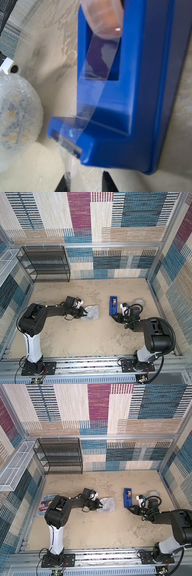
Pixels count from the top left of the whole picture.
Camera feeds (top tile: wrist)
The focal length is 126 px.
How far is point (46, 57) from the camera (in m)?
0.310
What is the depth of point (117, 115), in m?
0.073
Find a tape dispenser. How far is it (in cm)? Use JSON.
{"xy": [141, 94], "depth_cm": 6.6}
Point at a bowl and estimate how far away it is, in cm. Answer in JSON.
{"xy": [17, 117], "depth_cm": 17.6}
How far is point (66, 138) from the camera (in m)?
0.068
